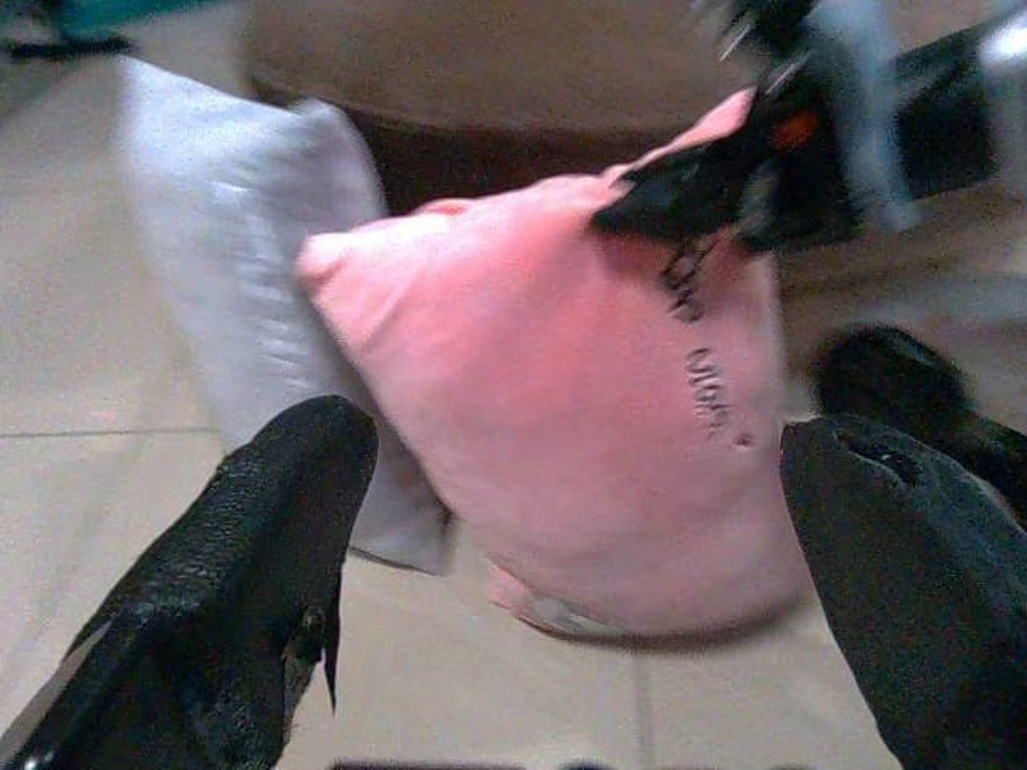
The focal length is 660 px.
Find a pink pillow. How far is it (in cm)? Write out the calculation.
Pixel: (597, 429)
Edge pixels: (411, 448), (782, 373)
Span in the image = sqrt((782 - 411)^2 + (448 - 373)^2) = 379 px
Real span: about 24.7 cm
Distance from the camera = focal length * real span / span in the image = 660 * 24.7 / 379 = 43.0 cm
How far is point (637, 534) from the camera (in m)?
0.446
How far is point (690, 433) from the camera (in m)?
0.405
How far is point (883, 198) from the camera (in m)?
0.253
